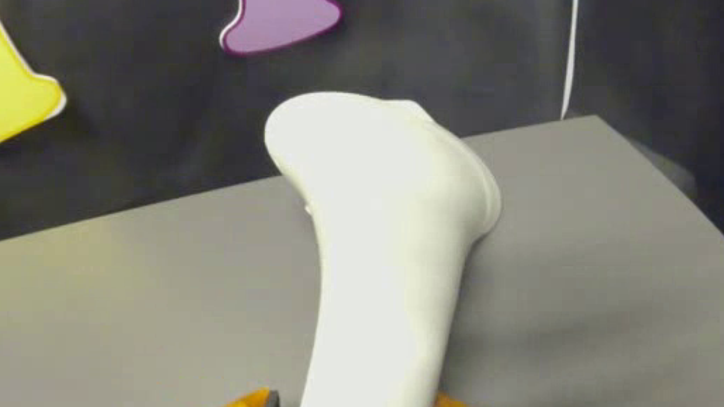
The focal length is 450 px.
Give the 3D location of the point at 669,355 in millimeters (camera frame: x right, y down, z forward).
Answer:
(126, 69, 142)

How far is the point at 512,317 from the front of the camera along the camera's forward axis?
0.569 feet

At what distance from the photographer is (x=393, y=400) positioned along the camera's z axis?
0.114m

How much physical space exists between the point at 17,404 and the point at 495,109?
641mm

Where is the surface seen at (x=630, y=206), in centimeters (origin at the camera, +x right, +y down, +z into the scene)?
(14.6, 0.1, 21.6)

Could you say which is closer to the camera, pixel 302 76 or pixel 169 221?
pixel 169 221

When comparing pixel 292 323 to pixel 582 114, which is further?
pixel 582 114

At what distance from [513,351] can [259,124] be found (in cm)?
51.6

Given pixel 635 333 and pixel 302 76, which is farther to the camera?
pixel 302 76

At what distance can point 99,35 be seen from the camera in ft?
1.377

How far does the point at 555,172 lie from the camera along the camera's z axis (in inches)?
9.74

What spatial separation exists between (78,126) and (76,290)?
362 mm

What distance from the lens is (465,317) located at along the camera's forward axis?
0.177 m

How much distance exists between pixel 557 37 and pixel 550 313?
1.627 feet

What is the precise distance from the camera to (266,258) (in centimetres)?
22.0

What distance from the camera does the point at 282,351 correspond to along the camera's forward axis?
0.174 meters

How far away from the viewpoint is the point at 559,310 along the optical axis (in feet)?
0.564
